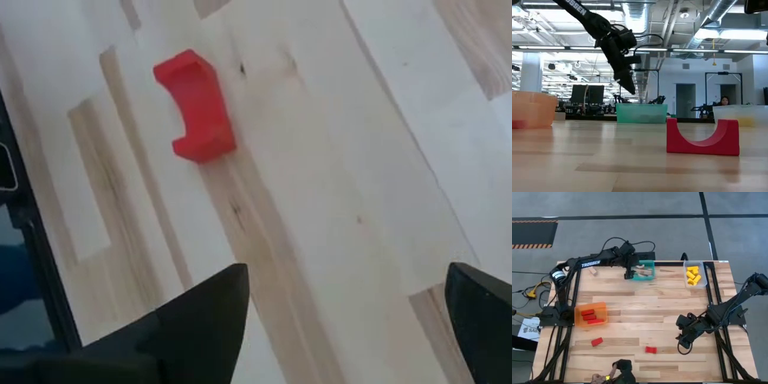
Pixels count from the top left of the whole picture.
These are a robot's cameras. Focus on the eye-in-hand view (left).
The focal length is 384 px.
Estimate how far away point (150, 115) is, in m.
0.275
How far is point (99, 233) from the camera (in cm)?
28.2
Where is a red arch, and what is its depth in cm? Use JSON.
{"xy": [195, 105], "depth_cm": 24.6}
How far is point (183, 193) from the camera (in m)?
0.263
